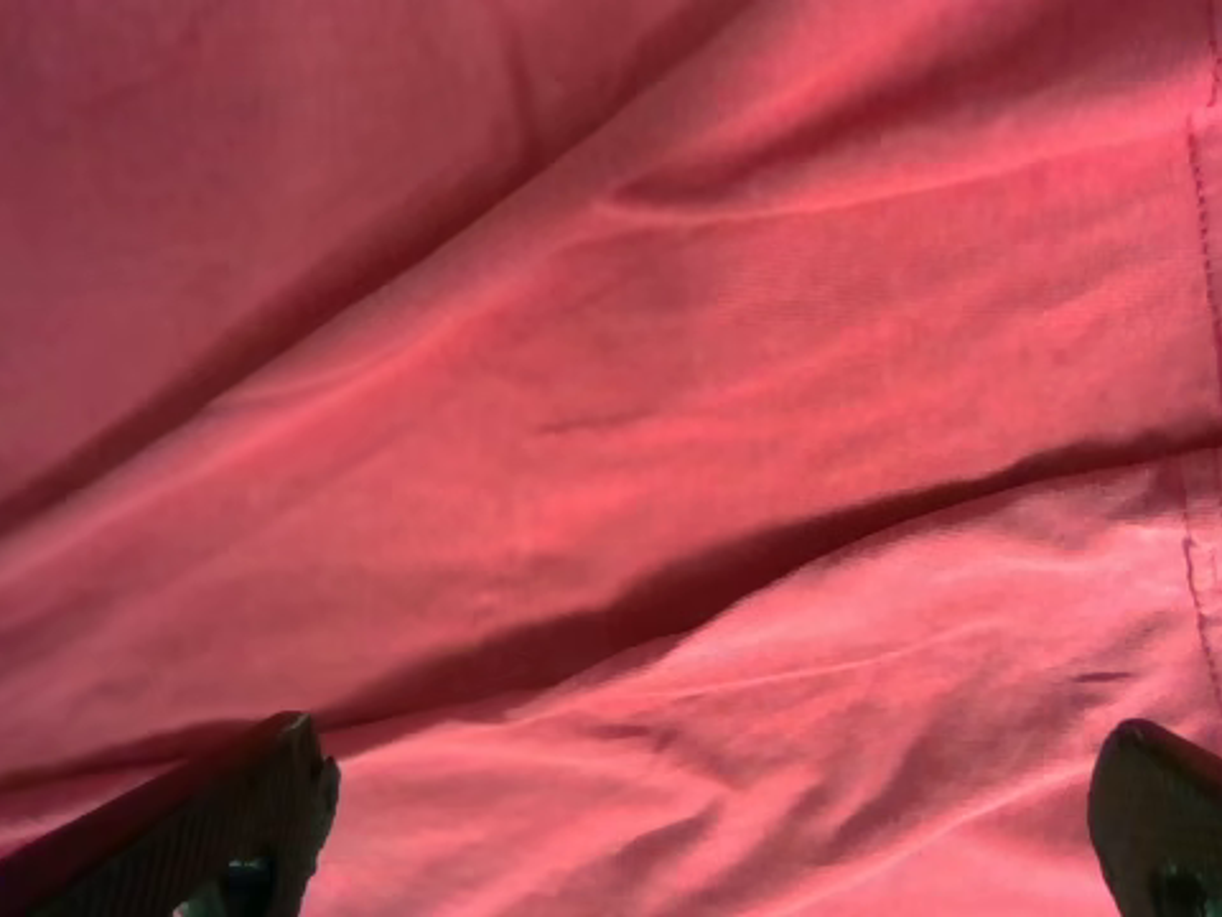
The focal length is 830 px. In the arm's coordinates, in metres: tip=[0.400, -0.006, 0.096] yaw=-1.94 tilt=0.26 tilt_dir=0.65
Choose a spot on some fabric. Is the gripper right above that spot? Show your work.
Fabric: pixel (642, 396)
Going straight down, the gripper lands at: (809, 487)
Gap right in the picture ≈ -0.040 m
Gap up in the picture ≈ 0.019 m
Picture right, in the arm's axes = (cos(yaw), sin(yaw)) = (cos(-1.94), sin(-1.94)) = (-0.361, -0.933)
Picture up, in the arm's axes = (-sin(yaw), cos(yaw)) = (0.933, -0.361)
Move = gap right × picture right + gap up × picture up = -0.040 × (-0.361, -0.933) + 0.019 × (0.933, -0.361) = (0.032, 0.030) m
Goal = tip + move = (0.400, -0.006) + (0.032, 0.030) = (0.432, 0.024) m
Distance to move = √(0.032² + 0.030²) = 0.044 m
Lined up (within 0.02 m)? 0.044 ≥ 0.02, so no
